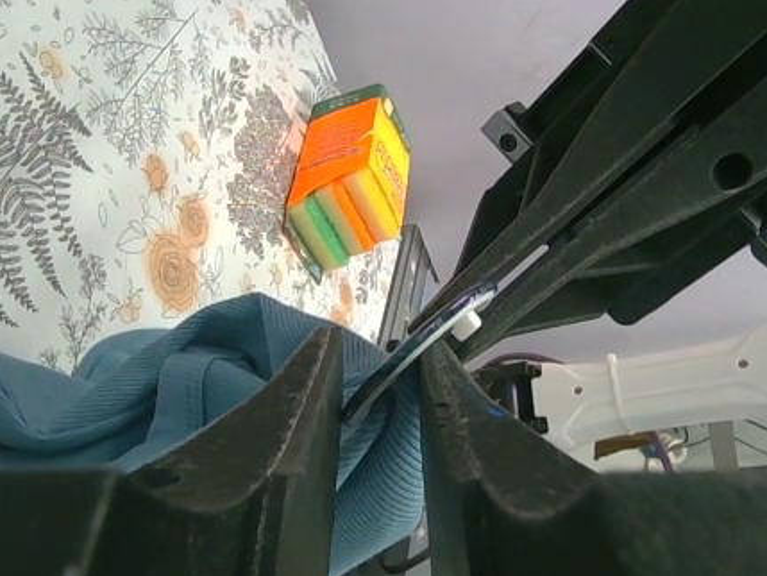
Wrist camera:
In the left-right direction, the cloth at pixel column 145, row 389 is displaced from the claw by seventy-eight millimetres left.
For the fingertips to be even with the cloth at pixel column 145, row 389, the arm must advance thirty-five millimetres.
